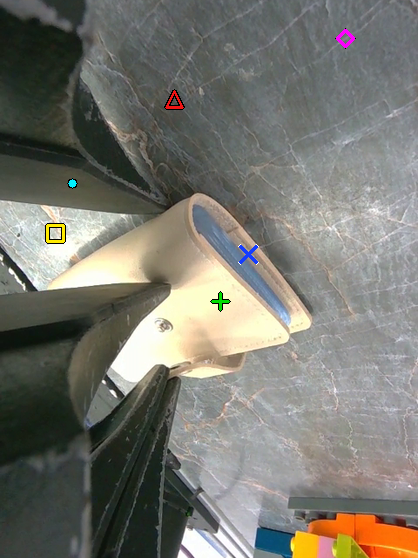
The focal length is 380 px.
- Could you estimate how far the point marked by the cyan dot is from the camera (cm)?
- around 8.0 cm
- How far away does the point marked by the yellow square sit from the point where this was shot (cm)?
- around 18.1 cm
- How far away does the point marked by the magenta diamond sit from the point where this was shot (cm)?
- around 9.3 cm
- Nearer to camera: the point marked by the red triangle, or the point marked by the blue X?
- the point marked by the red triangle
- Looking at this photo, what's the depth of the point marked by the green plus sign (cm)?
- around 14.5 cm
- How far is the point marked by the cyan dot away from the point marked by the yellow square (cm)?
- around 11.1 cm
